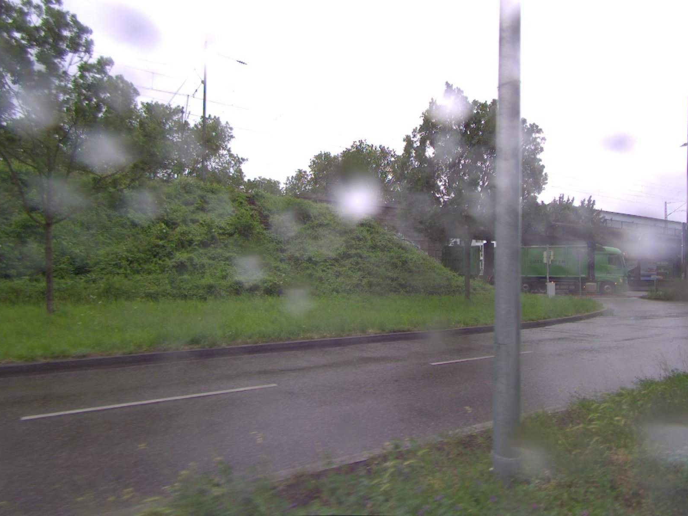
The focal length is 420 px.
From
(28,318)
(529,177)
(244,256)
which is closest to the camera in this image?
(28,318)

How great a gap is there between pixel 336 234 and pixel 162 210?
8.85 meters

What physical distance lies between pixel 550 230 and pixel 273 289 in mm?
36540

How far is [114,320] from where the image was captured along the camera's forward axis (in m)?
10.6

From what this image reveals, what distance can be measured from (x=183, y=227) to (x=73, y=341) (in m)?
11.4

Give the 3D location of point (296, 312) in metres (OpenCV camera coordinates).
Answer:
(-1.37, 1.52, 12.20)

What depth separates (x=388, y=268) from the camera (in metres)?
22.3

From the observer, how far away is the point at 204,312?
12.4 metres

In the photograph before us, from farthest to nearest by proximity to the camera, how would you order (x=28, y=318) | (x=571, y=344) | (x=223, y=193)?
(x=223, y=193) > (x=28, y=318) > (x=571, y=344)

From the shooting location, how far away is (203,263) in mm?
17399

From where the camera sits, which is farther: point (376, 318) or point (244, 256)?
point (244, 256)

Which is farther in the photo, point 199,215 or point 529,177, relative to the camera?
point 199,215

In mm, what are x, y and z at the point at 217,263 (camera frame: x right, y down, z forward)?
(-5289, 237, 17814)

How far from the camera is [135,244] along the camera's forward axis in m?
16.9

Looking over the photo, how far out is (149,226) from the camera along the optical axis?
18960 millimetres

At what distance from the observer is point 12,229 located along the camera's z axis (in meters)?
15.4

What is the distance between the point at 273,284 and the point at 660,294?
26290mm

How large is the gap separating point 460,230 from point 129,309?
1299cm

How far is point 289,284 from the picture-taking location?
1692cm

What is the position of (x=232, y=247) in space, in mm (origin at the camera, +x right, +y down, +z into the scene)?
(-5081, -441, 19397)

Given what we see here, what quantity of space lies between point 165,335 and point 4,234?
11926 mm

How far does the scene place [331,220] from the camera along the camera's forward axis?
25167mm

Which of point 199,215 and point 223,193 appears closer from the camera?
point 199,215
